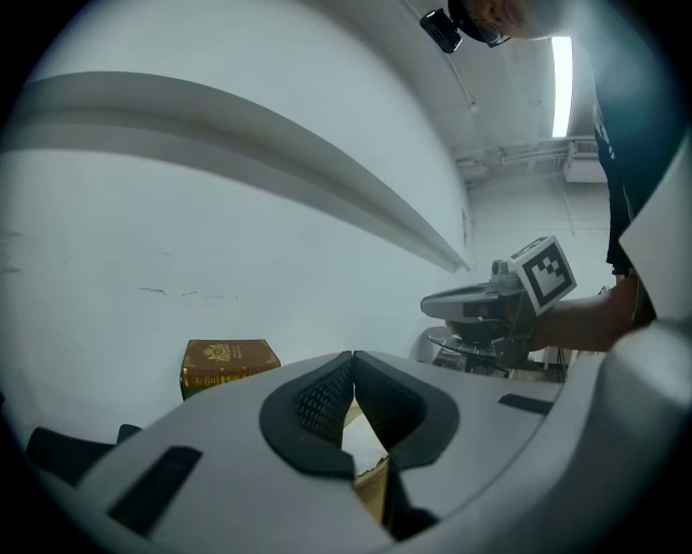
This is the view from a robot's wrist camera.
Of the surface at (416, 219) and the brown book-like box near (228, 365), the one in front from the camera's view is the brown book-like box near (228, 365).
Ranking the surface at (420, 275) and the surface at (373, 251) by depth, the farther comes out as the surface at (420, 275).
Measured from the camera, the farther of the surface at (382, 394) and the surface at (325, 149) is the surface at (325, 149).
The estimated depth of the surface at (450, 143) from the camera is 166 centimetres.
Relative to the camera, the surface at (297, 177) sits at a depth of 52 centimetres.
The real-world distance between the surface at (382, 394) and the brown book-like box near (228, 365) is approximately 37 centimetres.
